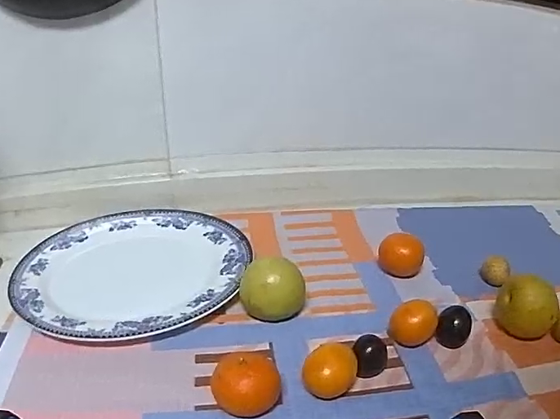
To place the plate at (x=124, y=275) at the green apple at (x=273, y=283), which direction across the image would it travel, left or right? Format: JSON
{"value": "right"}

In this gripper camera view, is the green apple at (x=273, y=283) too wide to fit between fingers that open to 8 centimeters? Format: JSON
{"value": false}

